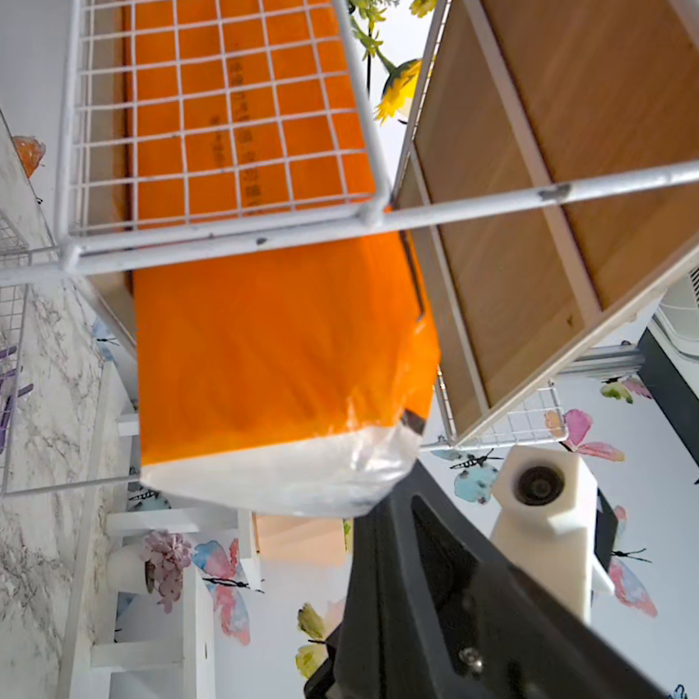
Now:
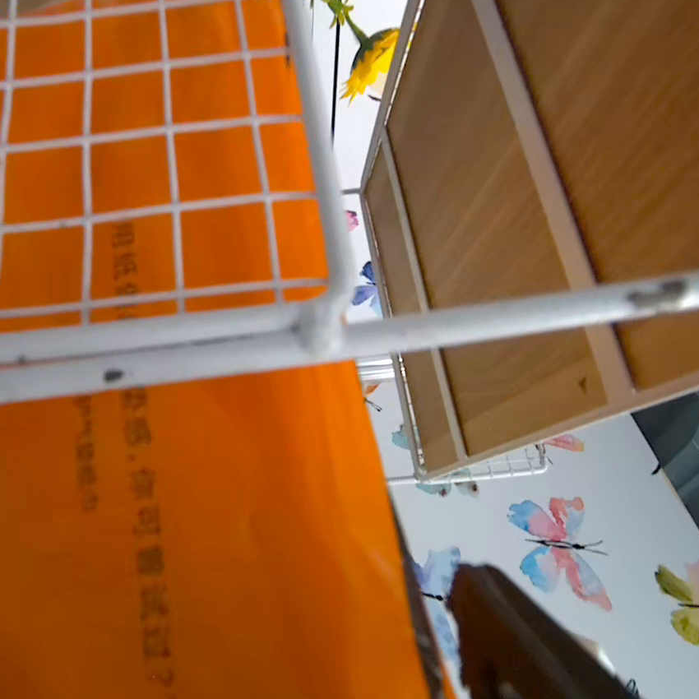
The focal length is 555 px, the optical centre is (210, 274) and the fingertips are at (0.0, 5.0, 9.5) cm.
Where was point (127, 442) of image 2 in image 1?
[258, 295]
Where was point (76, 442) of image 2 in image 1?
[235, 291]
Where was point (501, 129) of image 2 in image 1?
[501, 133]
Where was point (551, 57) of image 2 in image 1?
[534, 74]
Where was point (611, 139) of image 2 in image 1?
[577, 132]
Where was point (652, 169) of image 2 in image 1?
[603, 149]
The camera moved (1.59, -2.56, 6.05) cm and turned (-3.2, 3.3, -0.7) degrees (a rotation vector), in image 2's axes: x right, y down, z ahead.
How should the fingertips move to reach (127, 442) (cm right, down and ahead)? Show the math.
Same point in image 1: (258, 295)
Lens distortion: small
With the camera's turn undone = (258, 295) rotated by (3.2, -3.3, 0.7) degrees = (226, 264)
Parallax in y = 264 - 442 = -178 px
Pixels from centre = 264 - 274 = -10 px
Depth = (focal length * move down - pixels from centre * move ahead) / parallax = (555 * (-2.56) - (-10) * 6.05) / (-178) = (-1420.8 - (-60.5)) / (-178) = -1360.3 / (-178) = 7.6 cm
Right of the camera = (x - centre x) * depth / focal length = (127 - 210) * 7.6 / 555 = -1.1 cm
Down from the camera = (y - centre y) * depth / focal length = (442 - 274) * 7.6 / 555 = 2.3 cm
Offset = (right, down, depth) - fingertips = (-1.1, 2.3, 7.6) - (0.0, 5.0, 9.5) = (-1.1, -2.7, -1.9) cm
Between the fingers? no
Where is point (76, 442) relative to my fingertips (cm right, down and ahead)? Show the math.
Same point in image 1: (235, 291)
Lens distortion: small
With the camera's turn undone = (235, 291) rotated by (3.2, -3.3, 0.7) degrees = (203, 260)
Parallax in y = 260 - 442 = -182 px
Pixels from centre = 260 - 274 = -14 px
Depth = (focal length * move down - pixels from centre * move ahead) / parallax = (555 * (-2.56) - (-14) * 6.05) / (-182) = (-1420.8 - (-84.7)) / (-182) = -1336.1 / (-182) = 7.3 cm
Right of the camera = (x - centre x) * depth / focal length = (76 - 210) * 7.3 / 555 = -1.8 cm
Down from the camera = (y - centre y) * depth / focal length = (442 - 274) * 7.3 / 555 = 2.2 cm
Offset = (right, down, depth) - fingertips = (-1.8, 2.2, 7.3) - (0.0, 5.0, 9.5) = (-1.8, -2.8, -2.2) cm
Between the fingers? no
